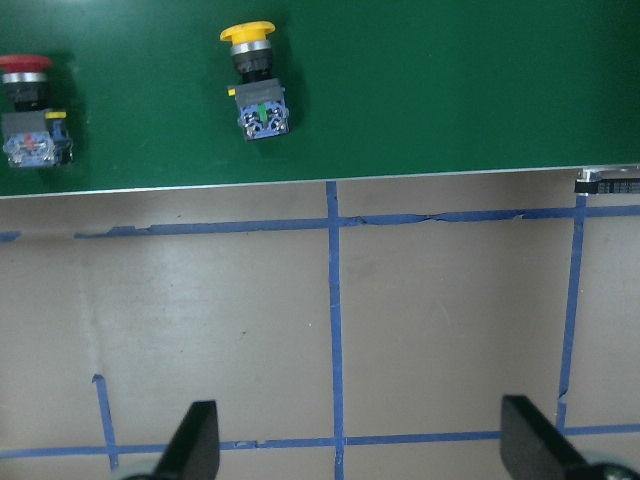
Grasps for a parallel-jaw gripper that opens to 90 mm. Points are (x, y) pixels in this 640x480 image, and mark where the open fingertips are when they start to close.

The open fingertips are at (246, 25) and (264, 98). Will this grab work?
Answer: No

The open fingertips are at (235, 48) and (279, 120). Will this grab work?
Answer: No

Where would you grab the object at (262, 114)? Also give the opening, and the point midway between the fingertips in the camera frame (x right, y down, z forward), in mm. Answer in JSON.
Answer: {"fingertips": [[218, 92], [298, 77]], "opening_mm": 61, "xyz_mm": [-48, -116, 348]}

